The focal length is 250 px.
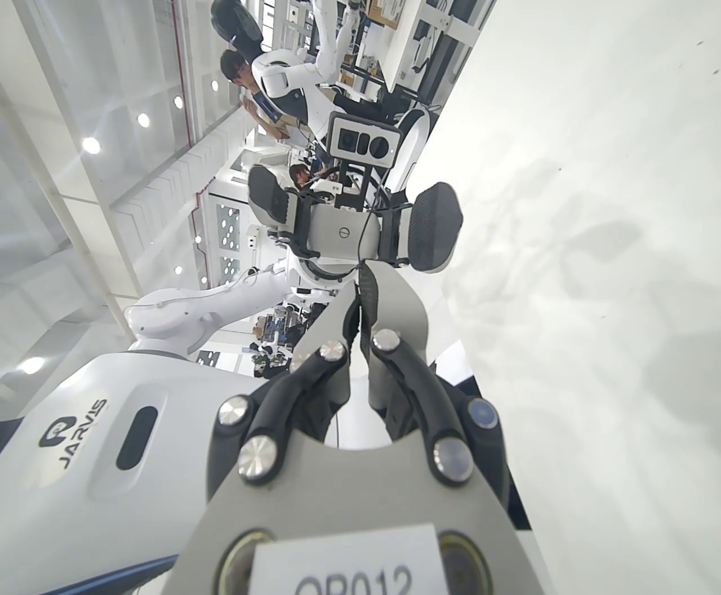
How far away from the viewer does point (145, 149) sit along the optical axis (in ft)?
11.44

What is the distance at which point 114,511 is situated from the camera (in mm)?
265

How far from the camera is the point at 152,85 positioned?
3.38 m

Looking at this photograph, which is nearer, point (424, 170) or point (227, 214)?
point (424, 170)

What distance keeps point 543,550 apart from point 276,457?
0.26 metres

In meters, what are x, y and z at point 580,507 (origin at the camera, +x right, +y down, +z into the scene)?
(0.140, 0.160, 0.174)

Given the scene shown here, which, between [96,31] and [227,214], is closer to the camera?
[96,31]

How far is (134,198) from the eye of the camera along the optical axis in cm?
330.4

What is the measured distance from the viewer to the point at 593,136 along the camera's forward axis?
207 mm

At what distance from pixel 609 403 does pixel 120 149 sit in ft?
15.92

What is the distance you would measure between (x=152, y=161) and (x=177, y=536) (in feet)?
16.35

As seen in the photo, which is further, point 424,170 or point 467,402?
point 424,170

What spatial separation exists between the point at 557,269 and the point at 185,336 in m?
0.59

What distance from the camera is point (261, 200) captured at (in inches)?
6.02

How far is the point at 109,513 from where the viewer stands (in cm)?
26.3

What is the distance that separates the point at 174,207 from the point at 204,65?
90.57 inches

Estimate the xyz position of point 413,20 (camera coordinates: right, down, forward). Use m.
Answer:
(0.149, -1.134, 1.102)

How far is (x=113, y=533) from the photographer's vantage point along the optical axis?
0.850ft

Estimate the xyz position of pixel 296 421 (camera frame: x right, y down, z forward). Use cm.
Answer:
(-2.2, 3.8, 6.7)

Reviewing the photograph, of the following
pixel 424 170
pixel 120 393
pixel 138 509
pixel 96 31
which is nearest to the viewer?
pixel 138 509

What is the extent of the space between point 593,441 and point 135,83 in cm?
505.9

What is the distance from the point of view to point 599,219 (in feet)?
0.64

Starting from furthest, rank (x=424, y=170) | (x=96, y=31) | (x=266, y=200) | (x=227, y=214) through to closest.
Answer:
(x=227, y=214)
(x=96, y=31)
(x=424, y=170)
(x=266, y=200)
